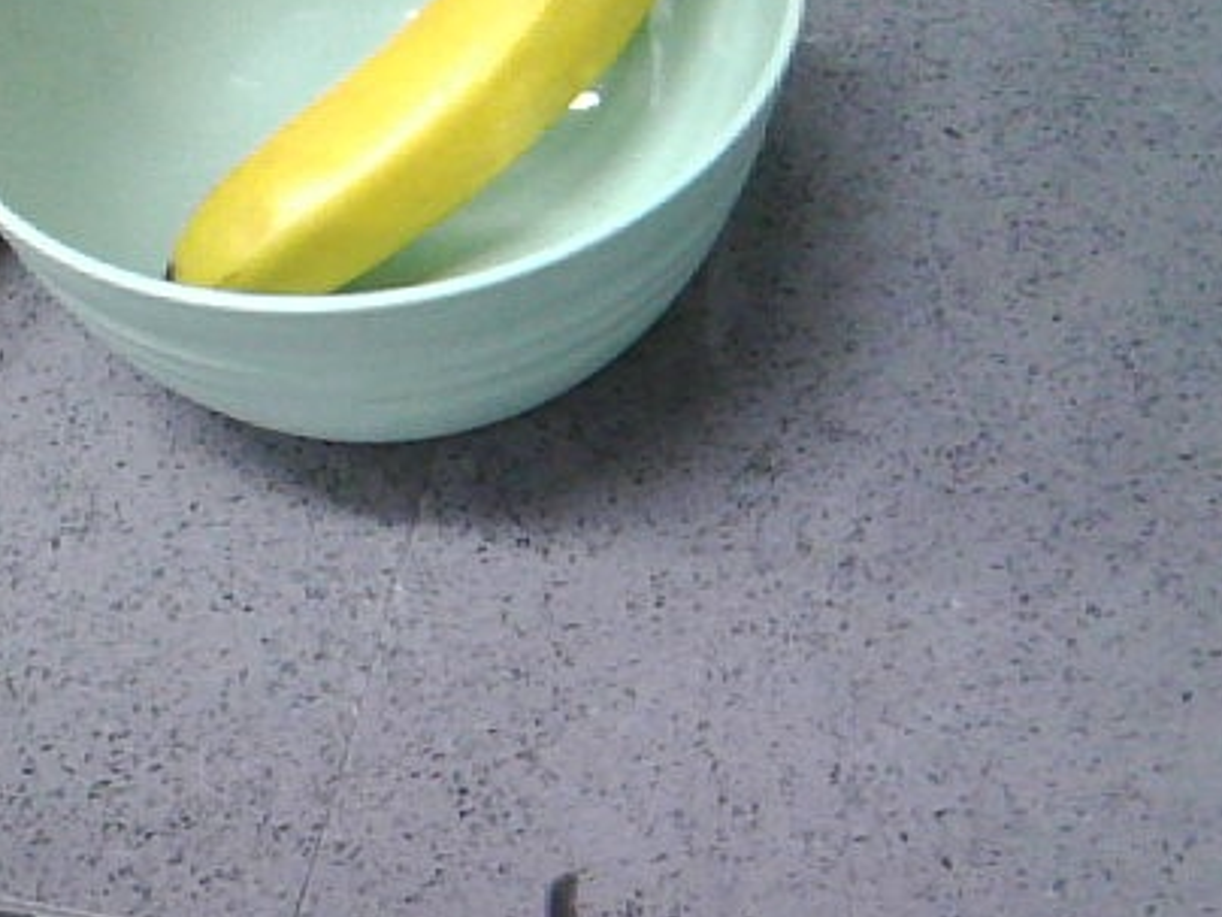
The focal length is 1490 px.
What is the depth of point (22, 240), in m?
0.295
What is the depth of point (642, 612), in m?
0.355
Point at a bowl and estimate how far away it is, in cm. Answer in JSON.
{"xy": [464, 325], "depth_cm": 29.1}
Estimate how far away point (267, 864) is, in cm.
33.0
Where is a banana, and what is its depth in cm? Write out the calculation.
Pixel: (431, 116)
Edge pixels: (367, 57), (483, 189)
Size in the image = √((483 - 367)² + (189 - 57)²) = 176 px
Real size ≈ 4.2 cm
Depth = focal length · real size / size in the image = 1490 · 4.2 / 176 = 35.6 cm
